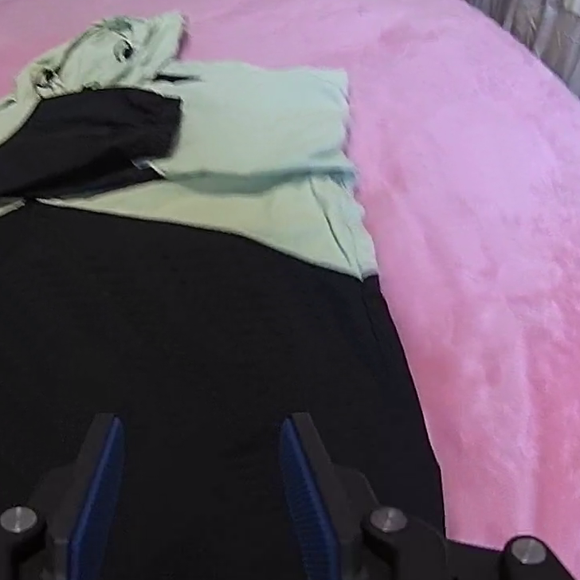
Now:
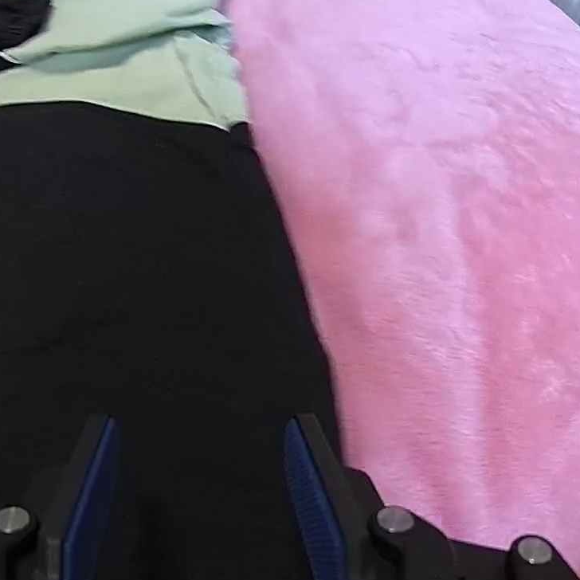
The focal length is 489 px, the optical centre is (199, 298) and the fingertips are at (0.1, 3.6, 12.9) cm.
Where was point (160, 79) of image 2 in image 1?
[303, 220]
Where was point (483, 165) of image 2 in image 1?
[548, 319]
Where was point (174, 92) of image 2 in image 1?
[316, 236]
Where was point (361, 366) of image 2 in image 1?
[458, 473]
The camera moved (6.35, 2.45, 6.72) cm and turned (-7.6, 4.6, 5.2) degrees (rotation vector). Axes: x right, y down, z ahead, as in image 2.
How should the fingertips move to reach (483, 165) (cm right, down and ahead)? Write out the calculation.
In image 1: (548, 319)
Lens distortion: too large to triangulate
Depth: about 20.7 cm
Right of the camera: about 14.1 cm
Down from the camera: about -6.6 cm
From the fingertips = (right, down, depth) - fingertips = (14.1, -6.6, 20.7) - (0.1, 3.6, 12.9) = (14.0, -10.2, 7.8) cm
Between the fingers? no
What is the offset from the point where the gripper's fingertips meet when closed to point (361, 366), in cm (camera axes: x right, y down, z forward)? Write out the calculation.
In image 1: (458, 473)
Lens distortion: too large to triangulate
Depth: about 16.0 cm
Right of the camera: about 5.5 cm
Down from the camera: about 2.3 cm
From the fingertips = (right, down, depth) - fingertips = (5.5, 2.3, 16.0) - (0.1, 3.6, 12.9) = (5.4, -1.3, 3.1) cm
Between the fingers? no
